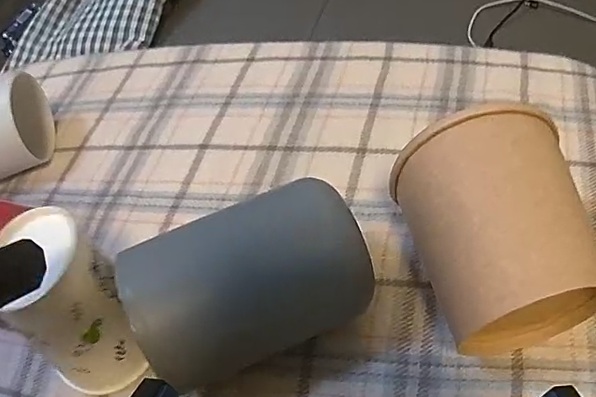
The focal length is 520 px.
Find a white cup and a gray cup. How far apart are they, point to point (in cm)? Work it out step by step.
White cup: pixel (72, 318), depth ≈ 19.7 cm
Gray cup: pixel (235, 287), depth ≈ 20.1 cm
Offset across the image ≈ 7.6 cm
Depth offset = 20.1 − 19.7 = 0.4 cm
Distance = √(offset across the image² + depth offset²) = √(7.6² + 0.4²) = 7.6 cm
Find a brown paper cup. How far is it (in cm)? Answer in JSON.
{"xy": [484, 188], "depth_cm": 20.5}
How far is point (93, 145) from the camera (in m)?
0.341
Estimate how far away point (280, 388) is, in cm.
24.0
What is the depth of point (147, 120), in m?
0.350
